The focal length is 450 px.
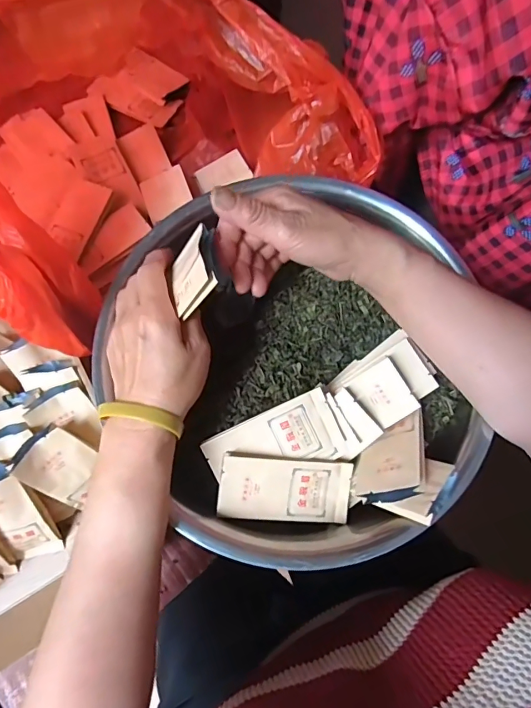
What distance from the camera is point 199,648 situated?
420 millimetres

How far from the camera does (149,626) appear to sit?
0.302m

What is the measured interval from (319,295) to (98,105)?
0.370m

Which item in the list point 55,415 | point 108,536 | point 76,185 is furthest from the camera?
point 76,185

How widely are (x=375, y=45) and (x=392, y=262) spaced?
0.222m

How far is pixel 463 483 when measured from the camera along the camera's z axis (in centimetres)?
35.1

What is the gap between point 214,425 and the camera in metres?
0.391

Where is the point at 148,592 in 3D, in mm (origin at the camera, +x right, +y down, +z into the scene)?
(-79, 161, 301)

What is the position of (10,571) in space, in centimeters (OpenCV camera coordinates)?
(-23.3, 19.9, 40.9)

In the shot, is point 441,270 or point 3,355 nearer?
point 441,270

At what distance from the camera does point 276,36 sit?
365mm

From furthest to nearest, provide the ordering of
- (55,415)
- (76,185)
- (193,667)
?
1. (76,185)
2. (193,667)
3. (55,415)

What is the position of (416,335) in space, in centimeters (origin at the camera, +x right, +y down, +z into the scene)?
(12.0, -1.5, 35.5)

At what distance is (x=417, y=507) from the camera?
0.335 metres

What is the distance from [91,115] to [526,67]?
0.462 m

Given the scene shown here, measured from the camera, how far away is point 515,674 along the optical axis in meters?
0.226

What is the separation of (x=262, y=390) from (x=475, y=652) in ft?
0.772

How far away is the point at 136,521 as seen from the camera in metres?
0.302

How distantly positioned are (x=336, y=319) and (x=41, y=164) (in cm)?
37.2

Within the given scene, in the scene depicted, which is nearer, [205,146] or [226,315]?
[226,315]

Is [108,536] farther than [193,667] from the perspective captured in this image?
No

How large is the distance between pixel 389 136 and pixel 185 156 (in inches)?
9.24

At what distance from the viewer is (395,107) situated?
1.309ft
